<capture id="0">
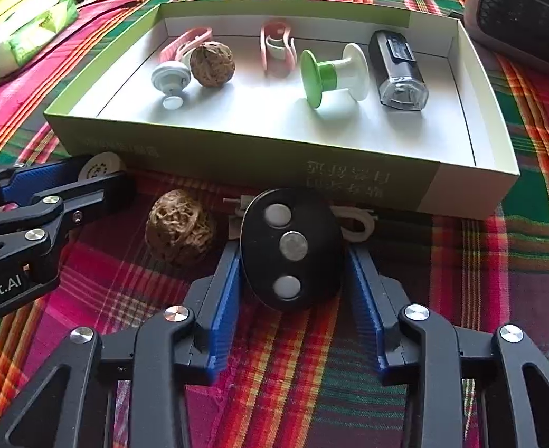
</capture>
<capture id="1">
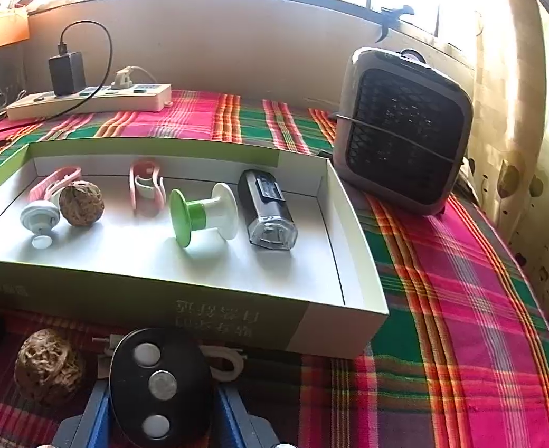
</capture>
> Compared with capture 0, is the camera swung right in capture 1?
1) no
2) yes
2
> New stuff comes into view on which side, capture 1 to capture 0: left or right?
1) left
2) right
1
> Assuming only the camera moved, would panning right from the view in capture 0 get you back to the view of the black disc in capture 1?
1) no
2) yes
2
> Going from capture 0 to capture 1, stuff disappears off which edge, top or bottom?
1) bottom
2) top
1
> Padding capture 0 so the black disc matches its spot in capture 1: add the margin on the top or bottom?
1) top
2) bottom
1
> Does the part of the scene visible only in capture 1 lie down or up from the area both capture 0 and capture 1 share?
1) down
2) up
2
